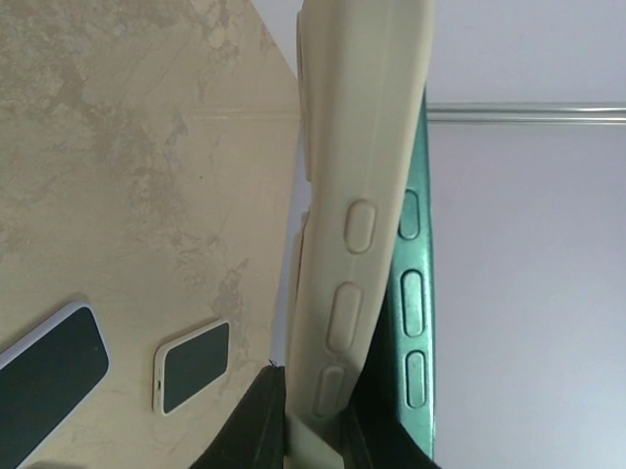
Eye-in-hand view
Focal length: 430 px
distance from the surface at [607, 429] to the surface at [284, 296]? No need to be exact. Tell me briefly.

roughly 57 cm

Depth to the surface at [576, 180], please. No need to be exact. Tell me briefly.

Looks like 75 cm.

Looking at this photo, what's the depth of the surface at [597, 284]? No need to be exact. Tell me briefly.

It's 72 cm away.

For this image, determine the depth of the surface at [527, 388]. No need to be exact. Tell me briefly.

The surface at [527, 388] sits about 72 cm away.

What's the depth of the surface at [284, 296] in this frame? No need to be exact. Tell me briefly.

About 82 cm.

